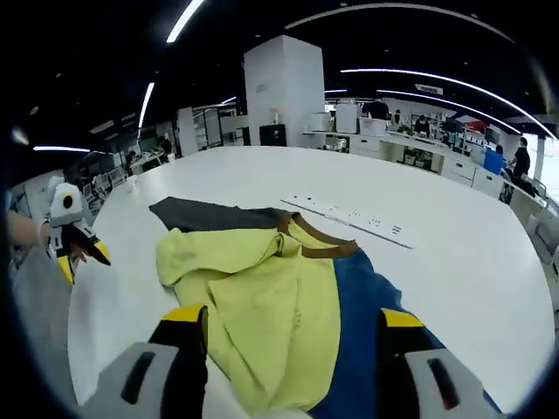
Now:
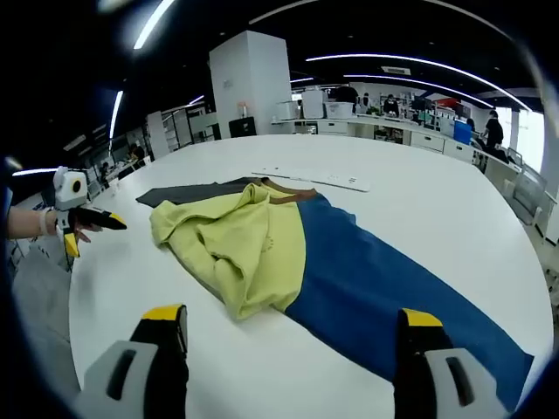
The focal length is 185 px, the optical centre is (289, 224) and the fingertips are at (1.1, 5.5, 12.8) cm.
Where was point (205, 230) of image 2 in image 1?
[218, 291]
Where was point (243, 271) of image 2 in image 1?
[264, 384]
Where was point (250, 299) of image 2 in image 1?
[270, 407]
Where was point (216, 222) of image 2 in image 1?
[233, 276]
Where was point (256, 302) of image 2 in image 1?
[275, 406]
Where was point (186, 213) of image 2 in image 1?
[196, 259]
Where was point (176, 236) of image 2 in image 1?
[183, 285]
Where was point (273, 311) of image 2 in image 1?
[294, 408]
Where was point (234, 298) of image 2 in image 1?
[252, 402]
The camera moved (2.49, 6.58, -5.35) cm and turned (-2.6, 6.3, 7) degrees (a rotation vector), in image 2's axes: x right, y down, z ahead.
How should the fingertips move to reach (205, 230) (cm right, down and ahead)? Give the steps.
In image 1: (218, 291)
Lens distortion: too large to triangulate
Depth ≈ 23.2 cm
Right of the camera ≈ -11.4 cm
Down from the camera ≈ 0.9 cm
Offset = (right, down, depth) - fingertips = (-11.4, 0.9, 23.2) - (1.1, 5.5, 12.8) = (-12.5, -4.6, 10.4) cm
Would closing now pinch that exact spot? no
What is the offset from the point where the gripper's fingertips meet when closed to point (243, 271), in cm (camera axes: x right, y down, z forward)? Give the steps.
In image 1: (264, 384)
Lens distortion: too large to triangulate
Depth ≈ 13.9 cm
Right of the camera ≈ -3.7 cm
Down from the camera ≈ 3.7 cm
Offset = (right, down, depth) - fingertips = (-3.7, 3.7, 13.9) - (1.1, 5.5, 12.8) = (-4.8, -1.8, 1.1) cm
Would closing now pinch that exact spot? maybe
